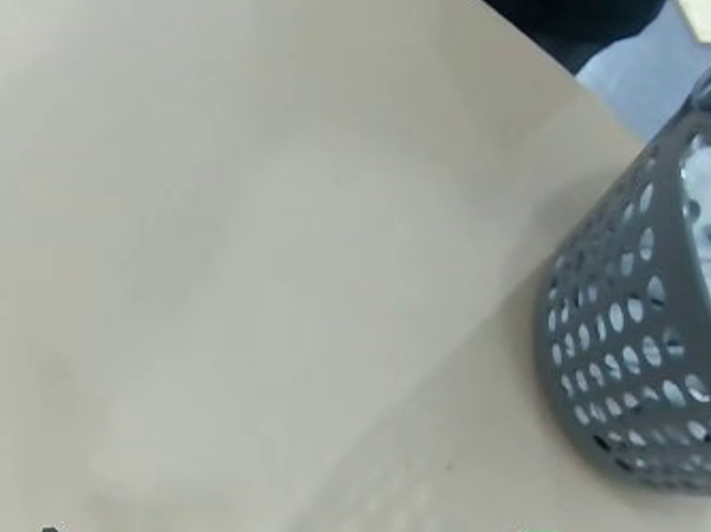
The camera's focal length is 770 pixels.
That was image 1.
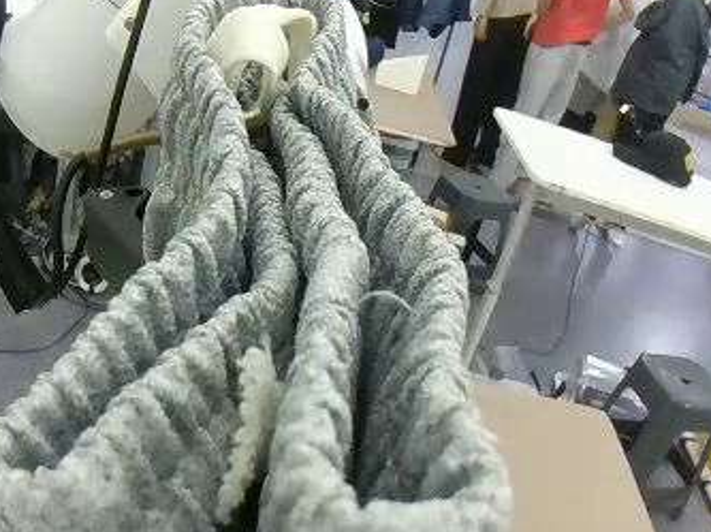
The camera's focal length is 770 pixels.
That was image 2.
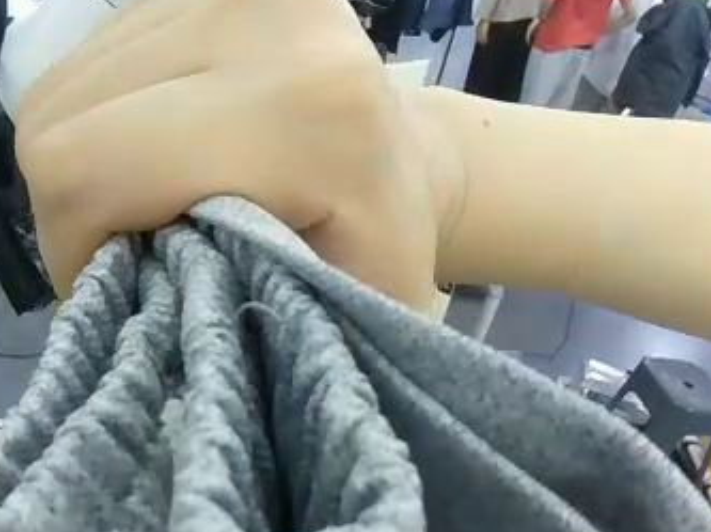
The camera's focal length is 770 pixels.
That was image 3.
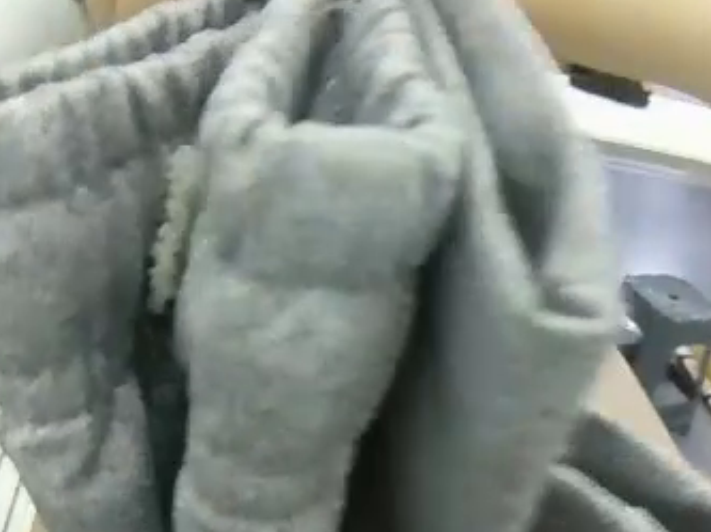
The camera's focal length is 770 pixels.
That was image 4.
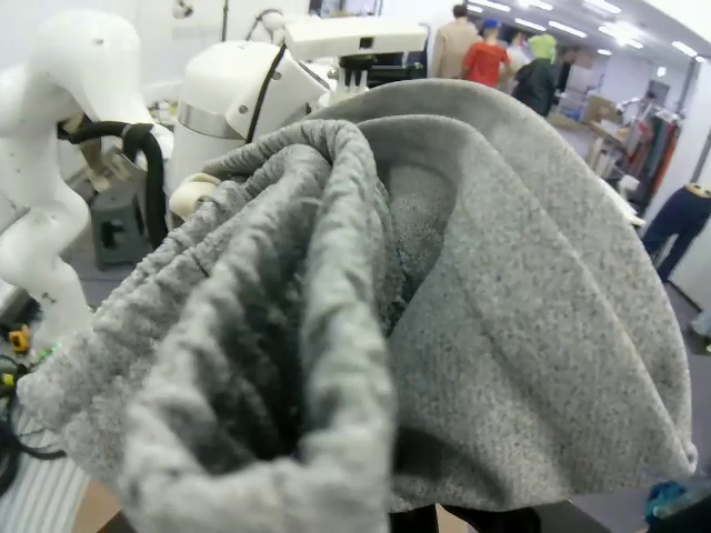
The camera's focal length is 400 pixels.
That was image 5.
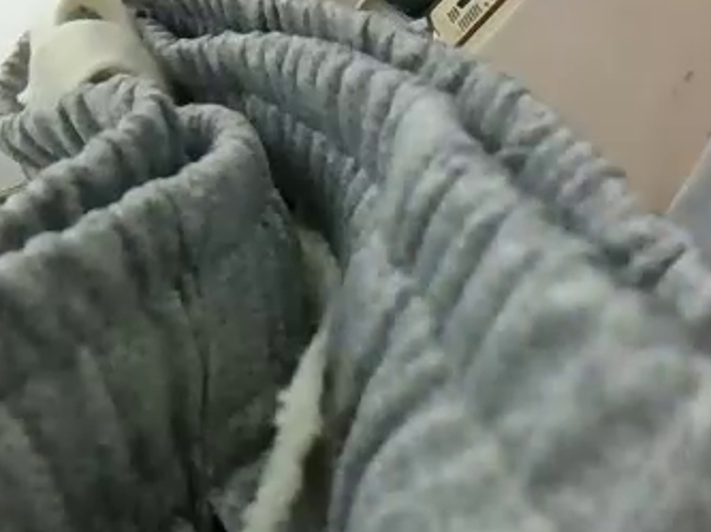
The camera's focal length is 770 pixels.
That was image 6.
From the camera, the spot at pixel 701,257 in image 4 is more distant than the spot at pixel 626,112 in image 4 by 131 cm.
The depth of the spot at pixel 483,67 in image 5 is 321 cm.
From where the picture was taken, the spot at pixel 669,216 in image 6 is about 38 cm away.
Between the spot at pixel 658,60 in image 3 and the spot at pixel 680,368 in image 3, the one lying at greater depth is the spot at pixel 658,60 in image 3.
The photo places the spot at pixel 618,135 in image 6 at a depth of 46 cm.
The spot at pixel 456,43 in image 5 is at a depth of 335 cm.
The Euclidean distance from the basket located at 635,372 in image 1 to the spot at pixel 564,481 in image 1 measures 13 cm.
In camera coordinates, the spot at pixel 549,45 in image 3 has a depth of 375 cm.
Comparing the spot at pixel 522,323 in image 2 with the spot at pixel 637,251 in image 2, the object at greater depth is the spot at pixel 637,251 in image 2.
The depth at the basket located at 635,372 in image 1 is 37 cm.
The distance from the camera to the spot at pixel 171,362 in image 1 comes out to 44 cm.
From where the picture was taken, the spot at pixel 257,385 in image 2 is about 7 cm away.
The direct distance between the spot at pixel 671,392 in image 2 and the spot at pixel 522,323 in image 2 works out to 93 cm.
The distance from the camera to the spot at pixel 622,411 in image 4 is 78 cm.
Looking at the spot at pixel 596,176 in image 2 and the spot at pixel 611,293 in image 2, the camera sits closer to the spot at pixel 596,176 in image 2.
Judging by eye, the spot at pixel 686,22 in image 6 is 46 cm from the camera.
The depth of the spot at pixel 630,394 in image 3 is 211 cm.
